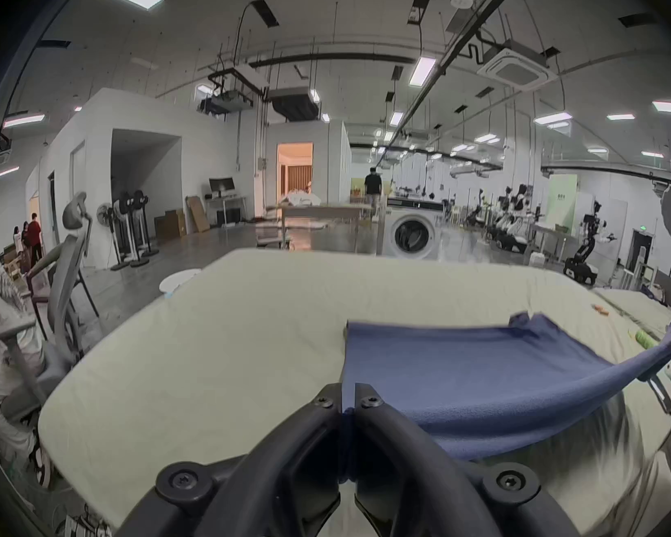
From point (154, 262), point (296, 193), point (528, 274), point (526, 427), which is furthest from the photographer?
point (154, 262)

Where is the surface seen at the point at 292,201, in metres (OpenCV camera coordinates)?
(-0.416, -0.653, 2.176)

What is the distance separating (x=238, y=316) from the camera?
54.1cm

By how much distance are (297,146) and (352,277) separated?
23.568ft

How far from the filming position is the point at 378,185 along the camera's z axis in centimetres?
641.8

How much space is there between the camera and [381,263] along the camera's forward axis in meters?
1.005

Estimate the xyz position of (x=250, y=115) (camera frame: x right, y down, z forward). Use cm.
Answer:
(-249.2, -447.5, 552.0)

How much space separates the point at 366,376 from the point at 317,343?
133 millimetres

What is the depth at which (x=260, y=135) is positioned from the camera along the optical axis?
6020 millimetres

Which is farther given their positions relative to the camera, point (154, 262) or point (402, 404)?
point (154, 262)

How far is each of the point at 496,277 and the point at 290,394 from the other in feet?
3.214

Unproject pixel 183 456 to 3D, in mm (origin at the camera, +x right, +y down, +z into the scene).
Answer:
(-208, 242, 191)

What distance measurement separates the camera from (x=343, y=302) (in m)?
0.637

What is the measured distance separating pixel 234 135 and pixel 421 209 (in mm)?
6215

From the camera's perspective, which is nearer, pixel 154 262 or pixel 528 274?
pixel 528 274

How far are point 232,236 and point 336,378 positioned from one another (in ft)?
15.551

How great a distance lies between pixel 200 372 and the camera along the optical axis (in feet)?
1.145

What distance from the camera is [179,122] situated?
3748 millimetres

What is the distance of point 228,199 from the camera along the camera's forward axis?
5445mm

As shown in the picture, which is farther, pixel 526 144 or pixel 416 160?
pixel 416 160

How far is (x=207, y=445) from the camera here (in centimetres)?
21.8

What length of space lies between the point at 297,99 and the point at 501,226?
19.587ft

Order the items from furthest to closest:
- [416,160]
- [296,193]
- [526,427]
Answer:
[416,160] > [296,193] > [526,427]
